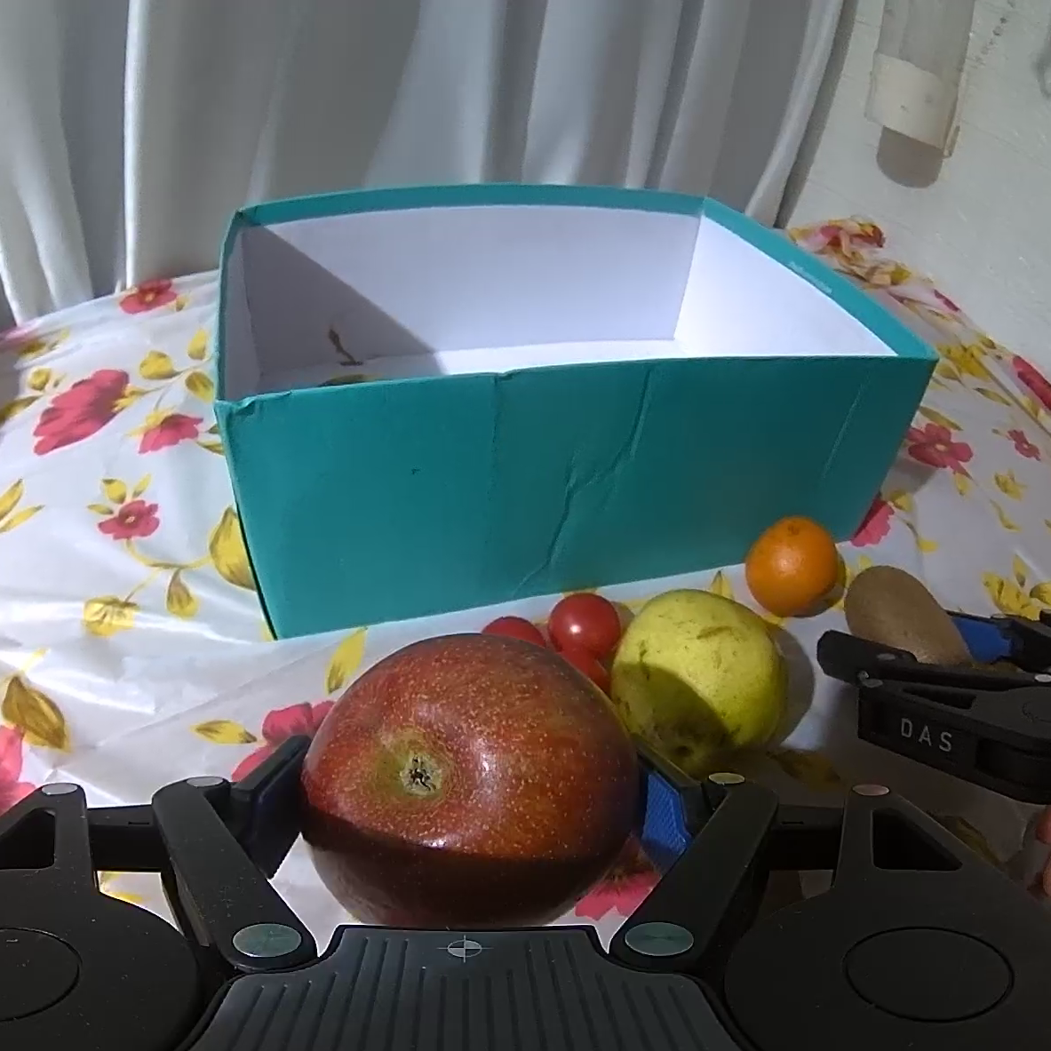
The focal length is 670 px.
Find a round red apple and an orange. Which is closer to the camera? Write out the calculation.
Round red apple: at (472, 776), depth ~ 10.1 cm
Orange: at (793, 563), depth ~ 23.9 cm
Depths: 10.1 < 23.9
Closer to the camera: round red apple
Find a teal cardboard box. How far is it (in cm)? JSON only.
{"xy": [477, 394], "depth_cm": 17.7}
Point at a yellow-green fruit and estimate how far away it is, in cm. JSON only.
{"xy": [699, 667], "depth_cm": 18.0}
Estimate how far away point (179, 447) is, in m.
0.32
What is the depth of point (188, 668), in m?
0.23
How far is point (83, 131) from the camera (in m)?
0.33
